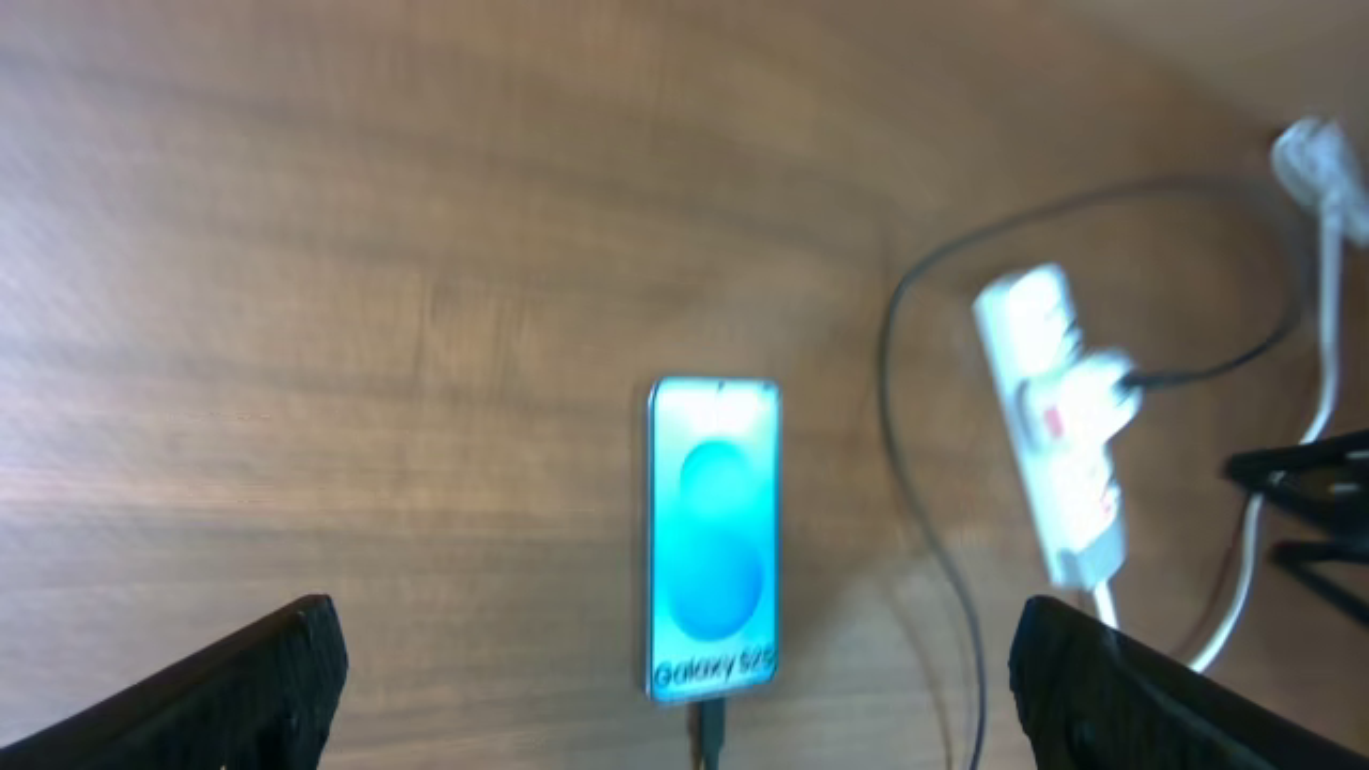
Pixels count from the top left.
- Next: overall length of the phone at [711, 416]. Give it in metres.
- Estimated 0.149 m.
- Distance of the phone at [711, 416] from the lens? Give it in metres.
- Its depth is about 0.332 m.
